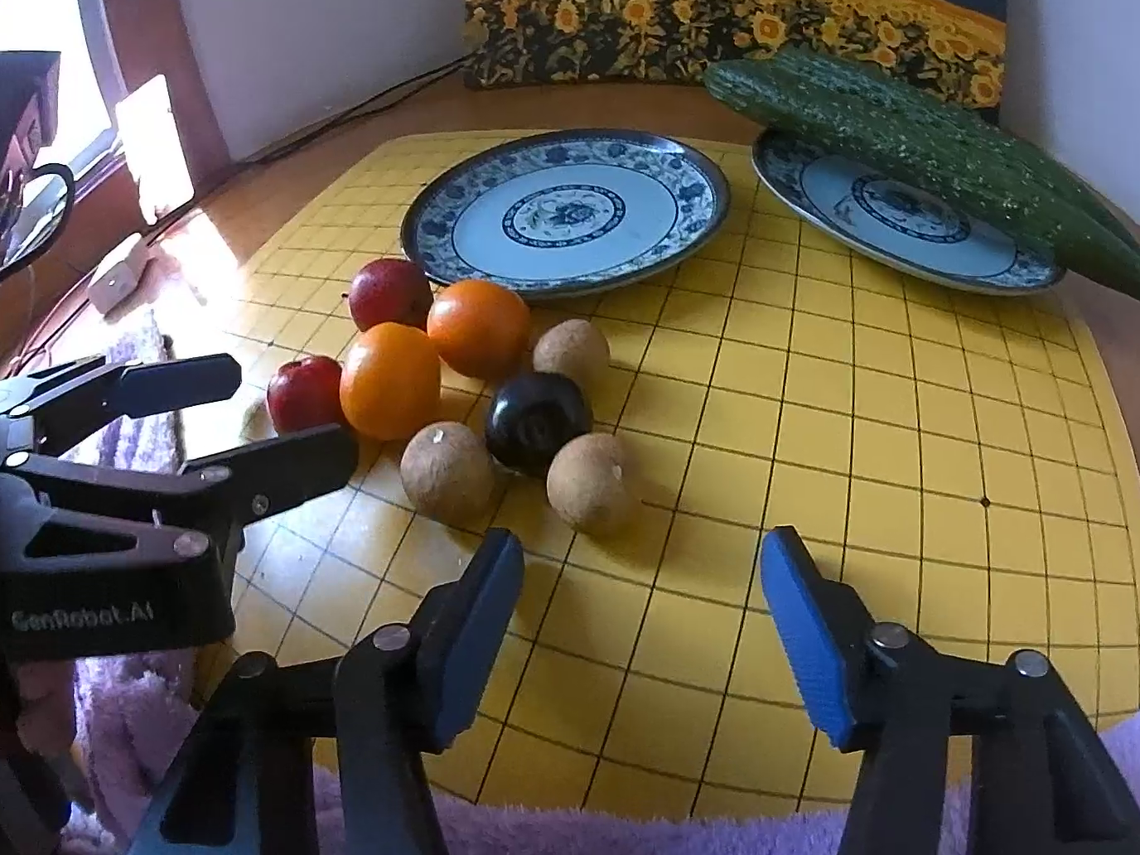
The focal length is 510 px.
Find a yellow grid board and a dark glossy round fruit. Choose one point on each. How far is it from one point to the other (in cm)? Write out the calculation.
Yellow grid board: pixel (939, 441), depth ≈ 14.4 cm
Dark glossy round fruit: pixel (539, 412), depth ≈ 12.4 cm
Offset across the image ≈ 12.1 cm
Depth offset = 14.4 − 12.4 = 2.0 cm
Distance = √(offset across the image² + depth offset²) = √(12.1² + 2.0²) = 12.3 cm
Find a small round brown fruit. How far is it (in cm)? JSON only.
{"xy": [446, 471], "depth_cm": 11.7}
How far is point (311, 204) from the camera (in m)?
0.266
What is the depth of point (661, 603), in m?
0.119
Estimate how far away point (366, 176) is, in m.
0.280
